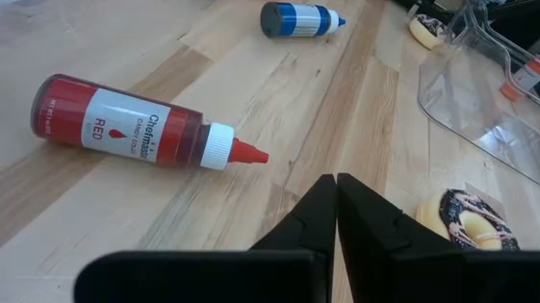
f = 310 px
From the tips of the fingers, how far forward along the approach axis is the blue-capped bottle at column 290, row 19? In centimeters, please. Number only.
24.5
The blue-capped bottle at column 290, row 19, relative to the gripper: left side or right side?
left
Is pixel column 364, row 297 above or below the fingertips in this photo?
below
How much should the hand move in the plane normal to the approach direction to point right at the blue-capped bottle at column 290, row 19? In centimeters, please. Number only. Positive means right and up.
(-3.2, 5.6)
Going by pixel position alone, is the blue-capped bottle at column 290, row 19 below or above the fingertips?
above
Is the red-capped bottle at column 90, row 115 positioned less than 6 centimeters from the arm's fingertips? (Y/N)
N
